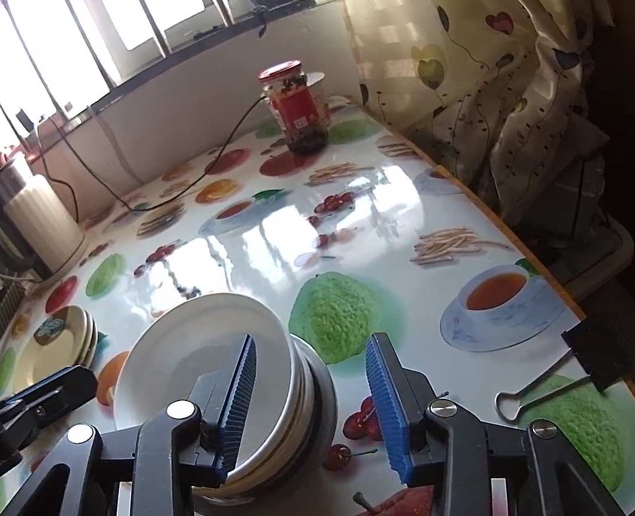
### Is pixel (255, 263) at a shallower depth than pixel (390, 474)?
no

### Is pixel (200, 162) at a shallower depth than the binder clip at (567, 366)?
no

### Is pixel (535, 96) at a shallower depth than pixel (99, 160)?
yes

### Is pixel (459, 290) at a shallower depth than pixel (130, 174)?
yes

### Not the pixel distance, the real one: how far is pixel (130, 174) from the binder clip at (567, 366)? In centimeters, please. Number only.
81.9

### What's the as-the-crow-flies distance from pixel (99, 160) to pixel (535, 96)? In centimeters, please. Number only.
86.1

